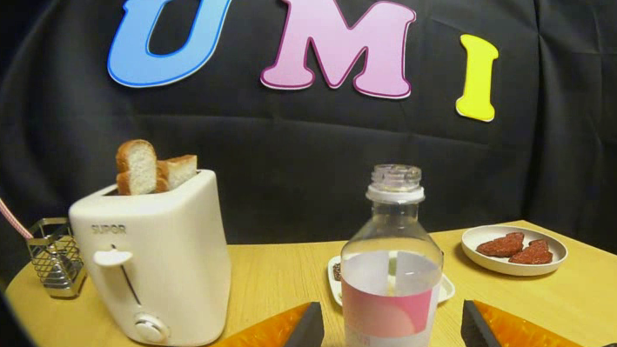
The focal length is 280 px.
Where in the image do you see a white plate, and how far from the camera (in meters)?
[513,250], 0.393 meters

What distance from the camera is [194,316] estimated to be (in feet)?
0.69

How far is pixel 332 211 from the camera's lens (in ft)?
2.04

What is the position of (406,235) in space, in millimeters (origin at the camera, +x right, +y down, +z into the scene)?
(51, 37, 140)

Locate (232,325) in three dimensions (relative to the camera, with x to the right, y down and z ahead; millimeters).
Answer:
(-97, 182, 264)

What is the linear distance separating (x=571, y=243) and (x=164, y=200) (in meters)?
0.71

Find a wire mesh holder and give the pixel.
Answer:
(55, 257)

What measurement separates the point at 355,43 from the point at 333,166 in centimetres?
32.8

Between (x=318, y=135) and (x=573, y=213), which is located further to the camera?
(x=573, y=213)

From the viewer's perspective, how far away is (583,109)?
65.2 centimetres

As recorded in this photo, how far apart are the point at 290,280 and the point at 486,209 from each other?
71.0 cm

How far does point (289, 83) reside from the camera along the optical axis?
0.57 meters

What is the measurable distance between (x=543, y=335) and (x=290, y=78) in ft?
1.96

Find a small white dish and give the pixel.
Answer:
(443, 289)

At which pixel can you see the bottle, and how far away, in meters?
(391,283), 0.132 meters

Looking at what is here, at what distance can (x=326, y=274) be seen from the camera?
1.307 feet

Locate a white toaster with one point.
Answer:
(157, 266)

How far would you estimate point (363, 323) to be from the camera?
141mm

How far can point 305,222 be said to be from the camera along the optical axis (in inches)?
23.86

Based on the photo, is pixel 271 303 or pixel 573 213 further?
pixel 573 213

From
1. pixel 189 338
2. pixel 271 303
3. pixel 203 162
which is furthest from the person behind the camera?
pixel 203 162

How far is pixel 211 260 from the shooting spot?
0.28 metres
